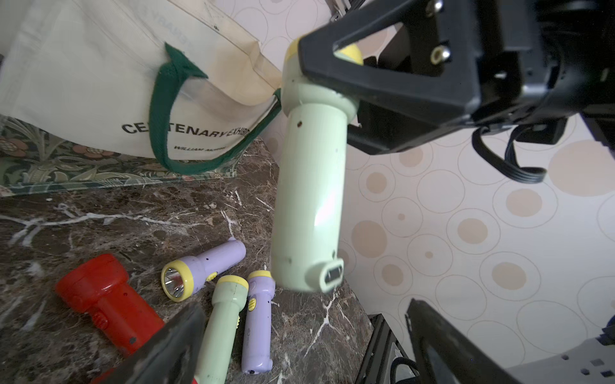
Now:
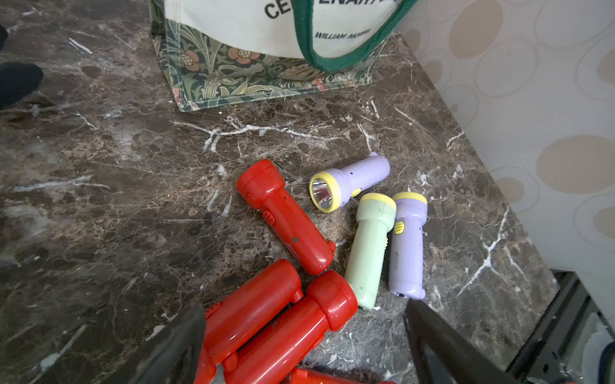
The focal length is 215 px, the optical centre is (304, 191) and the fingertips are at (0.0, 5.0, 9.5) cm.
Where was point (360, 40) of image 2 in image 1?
[216, 153]
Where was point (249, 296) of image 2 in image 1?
out of view
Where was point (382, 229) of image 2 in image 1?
[234, 309]
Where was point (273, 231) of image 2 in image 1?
[104, 336]
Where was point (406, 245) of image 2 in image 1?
[256, 320]
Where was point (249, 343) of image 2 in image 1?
out of view
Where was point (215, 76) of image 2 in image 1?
[49, 162]
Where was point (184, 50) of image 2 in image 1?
[6, 137]
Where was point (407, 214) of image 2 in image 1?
[259, 290]
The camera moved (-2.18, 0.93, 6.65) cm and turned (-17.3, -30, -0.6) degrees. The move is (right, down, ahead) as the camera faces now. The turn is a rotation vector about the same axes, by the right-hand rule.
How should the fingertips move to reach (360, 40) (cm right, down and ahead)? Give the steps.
Same point in image 1: (216, 153)
Lens distortion: small, but non-square pixels can throw off triangulation
Depth ≈ 24.1 cm
Right of the camera ≈ 6.3 cm
Down from the camera ≈ -15.9 cm
Offset = (right, down, depth) - fingertips = (6.3, -15.9, 24.1) - (0.0, 5.0, 9.5) = (6.3, -20.9, 14.6) cm
Is that point where the fingertips would close? no
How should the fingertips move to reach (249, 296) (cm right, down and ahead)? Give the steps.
Same point in image 1: out of view, so can't triangulate
Depth ≈ 17.8 cm
Right of the camera ≈ -4.5 cm
Down from the camera ≈ 8.1 cm
Offset = (right, down, depth) - fingertips = (-4.5, 8.1, 17.8) - (0.0, 5.0, 9.5) = (-4.5, 3.1, 8.3) cm
Is that point where the fingertips would close? no
